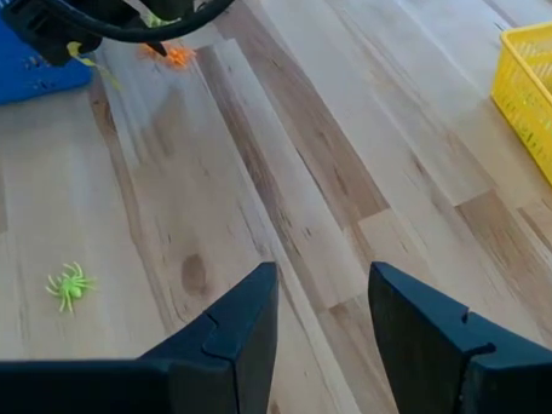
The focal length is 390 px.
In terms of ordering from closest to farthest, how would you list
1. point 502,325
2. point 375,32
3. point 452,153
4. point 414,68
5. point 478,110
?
point 502,325 → point 452,153 → point 478,110 → point 414,68 → point 375,32

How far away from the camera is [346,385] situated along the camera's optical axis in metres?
0.24

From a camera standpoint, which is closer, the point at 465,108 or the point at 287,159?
the point at 287,159

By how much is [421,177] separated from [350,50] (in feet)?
0.51

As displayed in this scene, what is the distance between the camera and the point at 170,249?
285mm

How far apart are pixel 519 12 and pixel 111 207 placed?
1.458 ft

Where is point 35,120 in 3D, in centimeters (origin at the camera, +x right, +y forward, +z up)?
(-20.8, 34.8, 7.5)

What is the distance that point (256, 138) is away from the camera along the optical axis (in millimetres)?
332

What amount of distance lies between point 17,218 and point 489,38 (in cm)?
45.3

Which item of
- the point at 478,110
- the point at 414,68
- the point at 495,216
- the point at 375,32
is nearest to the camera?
the point at 495,216

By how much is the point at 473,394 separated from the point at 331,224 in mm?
236

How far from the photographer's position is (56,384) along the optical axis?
0.04 metres

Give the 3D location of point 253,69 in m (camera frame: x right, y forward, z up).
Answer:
(-0.021, 0.371, 0.129)

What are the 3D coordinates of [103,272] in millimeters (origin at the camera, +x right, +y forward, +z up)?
(-120, 279, -46)

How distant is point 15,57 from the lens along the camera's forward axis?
1.040ft

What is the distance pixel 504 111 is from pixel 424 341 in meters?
0.33

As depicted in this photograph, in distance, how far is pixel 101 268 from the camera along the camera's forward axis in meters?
0.28

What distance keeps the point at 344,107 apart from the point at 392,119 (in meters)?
0.04

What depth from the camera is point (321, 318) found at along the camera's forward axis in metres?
0.26

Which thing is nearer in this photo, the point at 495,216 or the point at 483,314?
the point at 483,314

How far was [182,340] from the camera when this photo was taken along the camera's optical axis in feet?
0.21

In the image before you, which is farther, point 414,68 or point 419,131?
point 414,68

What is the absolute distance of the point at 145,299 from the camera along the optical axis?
0.882 feet
